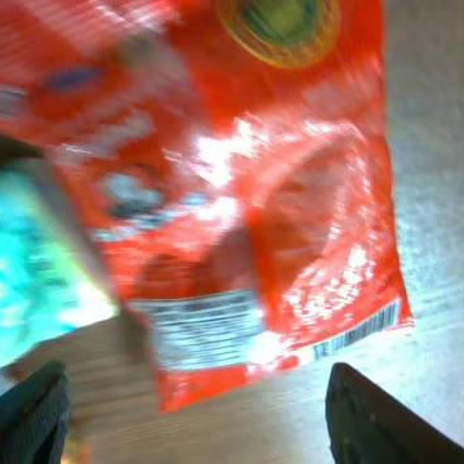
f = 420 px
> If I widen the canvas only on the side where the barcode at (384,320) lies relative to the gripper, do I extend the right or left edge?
Right.
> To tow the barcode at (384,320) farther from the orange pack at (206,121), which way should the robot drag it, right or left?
Right.
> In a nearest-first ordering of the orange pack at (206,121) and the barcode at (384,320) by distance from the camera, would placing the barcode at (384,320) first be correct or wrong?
Wrong.
